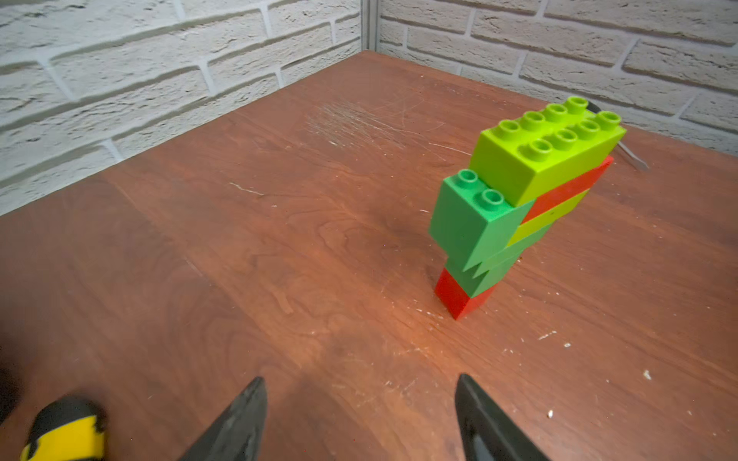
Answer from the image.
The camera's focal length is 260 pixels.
Input: How far apart are the fingertips and the yellow-black utility knife at pixel (64, 427)?
Output: Estimated at 21.1 centimeters.
Input: How far does the hand need to go straight ahead to be even with the lime oblong brick at pixel (546, 146)?
Output: The lime oblong brick at pixel (546, 146): 5.3 centimeters.
Input: Lateral shift needed to align the end effector with the dark green brick at pixel (471, 216)?
Output: Just about 5.2 centimeters right.
Input: For this image, determine the depth of the dark green brick at pixel (471, 216).
Output: About 12.5 centimeters from the camera.
Input: How far do I need to slide sideways to line up with the lime oblong brick at pixel (546, 146)?
Output: 7.9 centimeters right, roughly.
